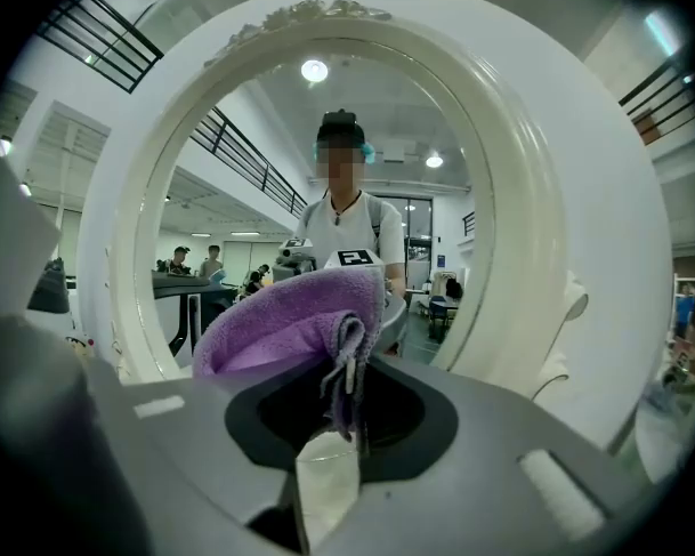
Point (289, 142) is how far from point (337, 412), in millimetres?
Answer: ~5510 mm
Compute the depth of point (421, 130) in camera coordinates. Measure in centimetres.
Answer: Around 343.8 cm.
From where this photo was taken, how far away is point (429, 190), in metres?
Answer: It's 5.412 m away.
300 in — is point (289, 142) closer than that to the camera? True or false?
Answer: True.
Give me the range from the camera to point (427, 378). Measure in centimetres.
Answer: Depth: 6.9 cm.
